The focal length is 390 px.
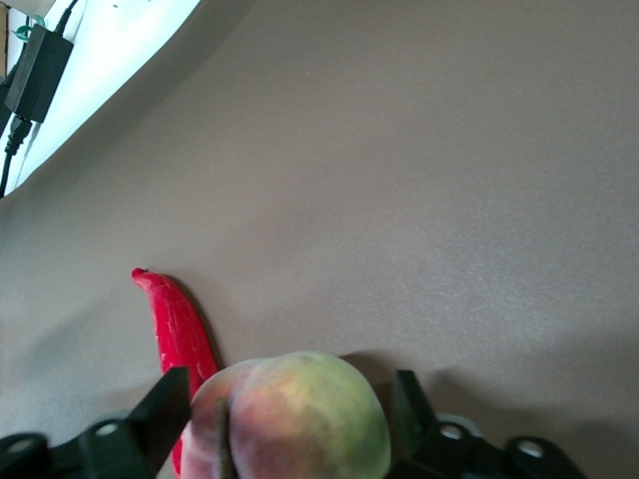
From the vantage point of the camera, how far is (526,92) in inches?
6.50

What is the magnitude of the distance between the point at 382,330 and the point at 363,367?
0.066 feet

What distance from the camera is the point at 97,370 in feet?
1.014

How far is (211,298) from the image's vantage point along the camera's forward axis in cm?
25.1

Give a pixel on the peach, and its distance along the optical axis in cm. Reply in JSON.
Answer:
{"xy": [300, 418], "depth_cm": 13.1}

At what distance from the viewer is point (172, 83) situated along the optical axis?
328 mm

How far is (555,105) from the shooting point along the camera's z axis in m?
0.158

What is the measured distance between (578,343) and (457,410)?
53 millimetres

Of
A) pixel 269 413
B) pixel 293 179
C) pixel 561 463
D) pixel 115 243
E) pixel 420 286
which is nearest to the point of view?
pixel 561 463

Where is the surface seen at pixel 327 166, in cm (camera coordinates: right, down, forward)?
(0.3, -4.2, 21.8)

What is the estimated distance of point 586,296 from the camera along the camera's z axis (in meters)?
0.141

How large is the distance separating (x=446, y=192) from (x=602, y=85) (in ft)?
0.232

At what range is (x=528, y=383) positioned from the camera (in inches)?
5.74

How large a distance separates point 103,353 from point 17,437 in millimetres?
229

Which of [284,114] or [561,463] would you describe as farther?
[284,114]

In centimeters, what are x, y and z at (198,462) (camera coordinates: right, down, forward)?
(-4.5, 8.0, 13.9)

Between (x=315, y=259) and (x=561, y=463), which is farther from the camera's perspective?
(x=315, y=259)

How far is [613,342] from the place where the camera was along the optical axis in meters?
0.134
